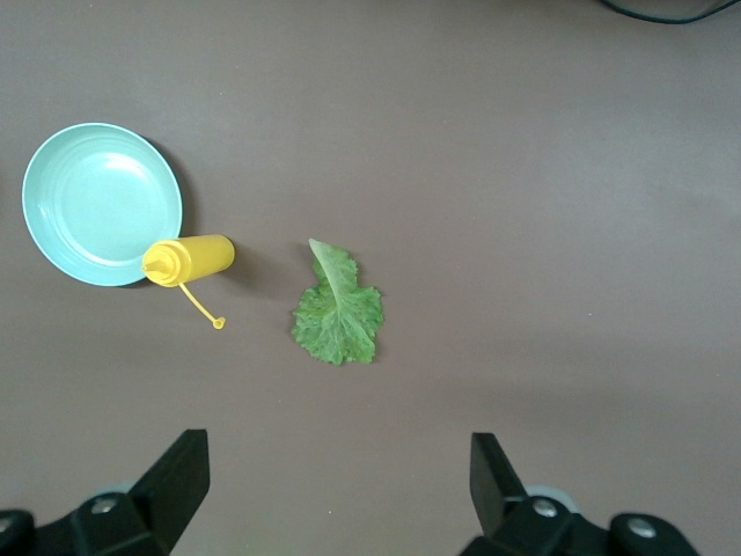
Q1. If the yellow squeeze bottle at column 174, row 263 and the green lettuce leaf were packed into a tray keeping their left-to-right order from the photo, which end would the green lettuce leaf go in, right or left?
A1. Right.

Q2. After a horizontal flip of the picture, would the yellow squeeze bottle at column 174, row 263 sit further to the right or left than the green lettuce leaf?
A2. Right.

